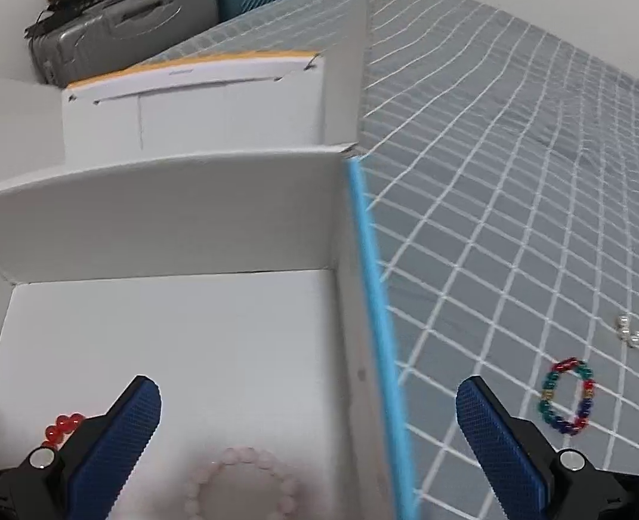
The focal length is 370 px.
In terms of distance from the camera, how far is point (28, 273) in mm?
266

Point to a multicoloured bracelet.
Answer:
(567, 396)

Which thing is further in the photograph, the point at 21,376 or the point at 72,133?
the point at 72,133

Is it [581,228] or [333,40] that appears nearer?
[581,228]

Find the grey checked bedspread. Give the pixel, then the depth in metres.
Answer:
(542, 202), 0.389 metres

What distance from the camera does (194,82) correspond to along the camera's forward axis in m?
0.382

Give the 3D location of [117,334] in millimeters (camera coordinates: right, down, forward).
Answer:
(-161, 58, 257)

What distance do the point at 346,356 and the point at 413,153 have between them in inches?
11.03

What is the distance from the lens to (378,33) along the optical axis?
696mm

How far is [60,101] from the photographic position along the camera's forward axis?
14.22 inches

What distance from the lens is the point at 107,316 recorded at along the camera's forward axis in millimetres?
266

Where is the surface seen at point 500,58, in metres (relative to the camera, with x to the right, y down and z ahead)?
(0.411, -0.464, 0.673)

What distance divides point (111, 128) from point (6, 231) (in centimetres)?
21.8

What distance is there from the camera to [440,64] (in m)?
0.624

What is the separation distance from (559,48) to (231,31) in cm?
84.3

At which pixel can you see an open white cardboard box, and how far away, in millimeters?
(160,214), 231 millimeters

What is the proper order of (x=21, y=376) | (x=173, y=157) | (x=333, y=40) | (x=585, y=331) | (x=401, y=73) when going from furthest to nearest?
(x=333, y=40), (x=401, y=73), (x=585, y=331), (x=21, y=376), (x=173, y=157)

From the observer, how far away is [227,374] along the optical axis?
245 millimetres

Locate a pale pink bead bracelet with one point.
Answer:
(241,495)

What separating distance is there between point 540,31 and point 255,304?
1.077m

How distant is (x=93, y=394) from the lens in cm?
22.8
